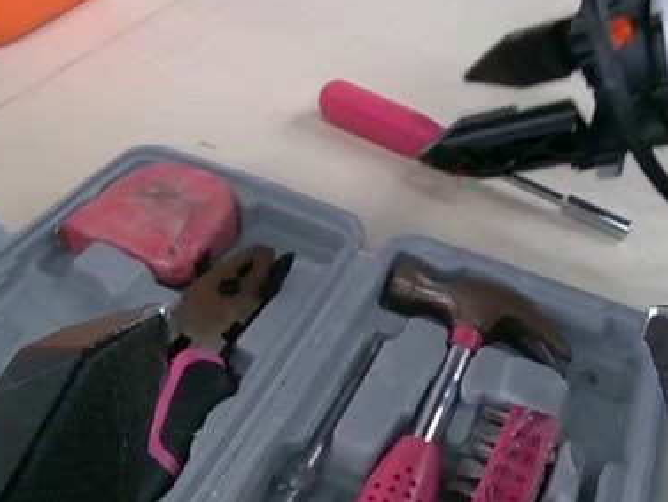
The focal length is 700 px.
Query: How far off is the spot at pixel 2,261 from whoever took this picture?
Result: around 26.9 centimetres
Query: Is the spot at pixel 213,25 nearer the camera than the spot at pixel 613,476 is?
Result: no
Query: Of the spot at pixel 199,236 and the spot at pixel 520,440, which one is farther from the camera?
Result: the spot at pixel 199,236
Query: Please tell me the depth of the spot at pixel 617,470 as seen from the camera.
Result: around 22.0 centimetres
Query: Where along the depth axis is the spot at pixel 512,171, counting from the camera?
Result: around 32.8 centimetres
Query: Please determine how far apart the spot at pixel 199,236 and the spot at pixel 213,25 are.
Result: around 23.9 centimetres
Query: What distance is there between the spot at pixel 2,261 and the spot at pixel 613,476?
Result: around 23.3 centimetres
